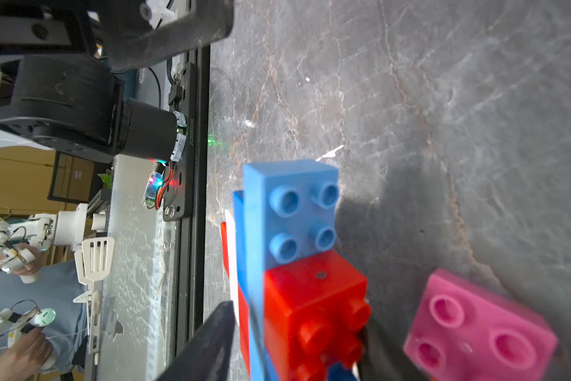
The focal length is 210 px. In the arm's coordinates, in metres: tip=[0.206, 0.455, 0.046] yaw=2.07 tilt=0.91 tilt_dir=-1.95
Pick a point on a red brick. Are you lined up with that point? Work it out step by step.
Red brick: pixel (316, 306)
Going straight down, the gripper lands at: (291, 311)
Gap right in the image: about 0.027 m
Gap up in the image: about 0.012 m
Image right, in the arm's axes = (cos(yaw), sin(yaw)) = (cos(2.07), sin(2.07)) = (-0.479, 0.878)
Image up, in the arm's axes = (-sin(yaw), cos(yaw)) = (-0.878, -0.479)
Move = gap right * image right + gap up * image up = 0.027 * (-0.479, 0.878) + 0.012 * (-0.878, -0.479) = (-0.023, 0.018) m
New position = tip + move = (0.206, 0.455) + (-0.023, 0.018) = (0.183, 0.473) m
Length of the move = sqrt((-0.023)^2 + 0.018^2) = 0.029 m
Lined up (within 0.02 m)? 0.029 >= 0.02, so no
